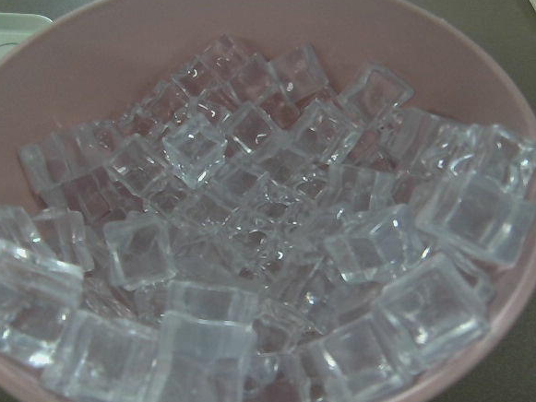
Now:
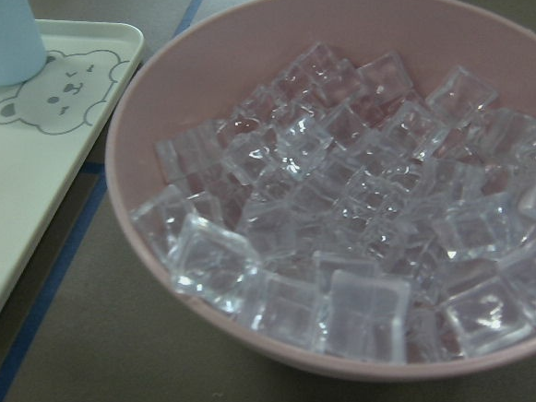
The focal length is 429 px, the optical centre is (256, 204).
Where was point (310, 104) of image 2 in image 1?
[211, 103]
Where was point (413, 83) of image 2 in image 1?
[329, 80]
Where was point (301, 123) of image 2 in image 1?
[194, 124]
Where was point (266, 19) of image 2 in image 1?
[158, 6]
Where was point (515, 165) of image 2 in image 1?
[426, 171]
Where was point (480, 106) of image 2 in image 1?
[394, 105]
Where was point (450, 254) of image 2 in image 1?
[344, 275]
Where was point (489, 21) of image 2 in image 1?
[402, 11]
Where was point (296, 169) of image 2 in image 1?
[190, 175]
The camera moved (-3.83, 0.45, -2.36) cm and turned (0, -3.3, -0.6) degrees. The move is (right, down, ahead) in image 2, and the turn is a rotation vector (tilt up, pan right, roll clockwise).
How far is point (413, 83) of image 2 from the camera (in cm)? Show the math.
In image 1: (329, 80)
Lens distortion: small
Corrected for the turn = (329, 80) rotated by (0, 3.3, 0.6) degrees = (356, 79)
Shift in x = 356 − 413 = -57 px
Pixels from centre = 356 − 256 = 100 px
Depth = (focal length × move right − pixels from centre × move ahead) / shift = (429 × (-3.83) − 100 × (-2.36)) / (-57) = (-1643.07 − (-236)) / (-57) = -1407.07 / (-57) = 24.7 cm
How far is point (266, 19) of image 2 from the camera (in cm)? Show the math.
In image 1: (158, 6)
Lens distortion: small
Corrected for the turn = (158, 6) rotated by (0, 3.3, 0.6) degrees = (186, 7)
Shift in x = 186 − 266 = -80 px
Pixels from centre = 186 − 256 = -70 px
Depth = (focal length × move right − pixels from centre × move ahead) / shift = (429 × (-3.83) − (-70) × (-2.36)) / (-80) = (-1643.07 − 165.2) / (-80) = -1808.27 / (-80) = 22.6 cm
